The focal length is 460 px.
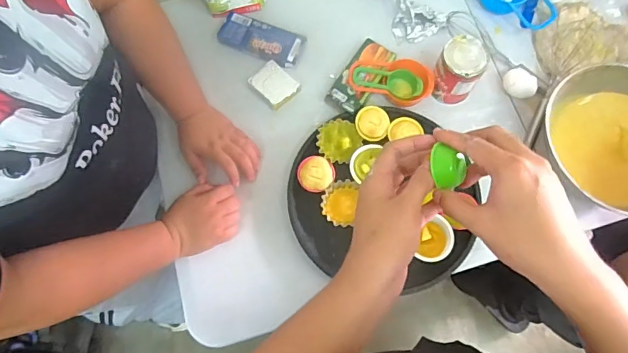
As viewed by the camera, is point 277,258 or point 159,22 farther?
point 277,258

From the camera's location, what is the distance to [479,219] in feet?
1.101

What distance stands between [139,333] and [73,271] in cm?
78.4

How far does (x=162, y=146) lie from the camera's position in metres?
0.709

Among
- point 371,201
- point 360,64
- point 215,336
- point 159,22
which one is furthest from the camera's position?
point 360,64

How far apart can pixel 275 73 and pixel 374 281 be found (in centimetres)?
47.1

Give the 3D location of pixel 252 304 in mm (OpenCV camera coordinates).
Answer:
(-87, 182, 669)

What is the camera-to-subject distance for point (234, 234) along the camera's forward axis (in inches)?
26.53

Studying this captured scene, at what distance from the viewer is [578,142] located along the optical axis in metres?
0.725

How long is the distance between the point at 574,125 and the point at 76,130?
27.75 inches

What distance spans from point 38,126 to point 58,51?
0.072m

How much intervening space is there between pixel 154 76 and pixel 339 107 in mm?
288

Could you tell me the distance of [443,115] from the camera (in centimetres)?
75.3

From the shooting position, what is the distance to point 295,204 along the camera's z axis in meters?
0.690

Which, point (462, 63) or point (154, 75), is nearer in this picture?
point (154, 75)

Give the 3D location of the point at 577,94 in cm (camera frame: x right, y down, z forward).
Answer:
(41.4, -12.9, 70.3)

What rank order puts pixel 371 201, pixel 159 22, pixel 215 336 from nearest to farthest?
pixel 371 201 → pixel 159 22 → pixel 215 336

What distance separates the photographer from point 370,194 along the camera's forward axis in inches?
14.51

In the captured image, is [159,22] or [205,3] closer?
[159,22]

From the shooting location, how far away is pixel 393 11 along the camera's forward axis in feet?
2.554

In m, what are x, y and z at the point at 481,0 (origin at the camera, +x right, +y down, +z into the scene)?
(0.292, -0.306, 0.772)

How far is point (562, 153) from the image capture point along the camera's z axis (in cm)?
73.4

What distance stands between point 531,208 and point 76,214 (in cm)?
46.3
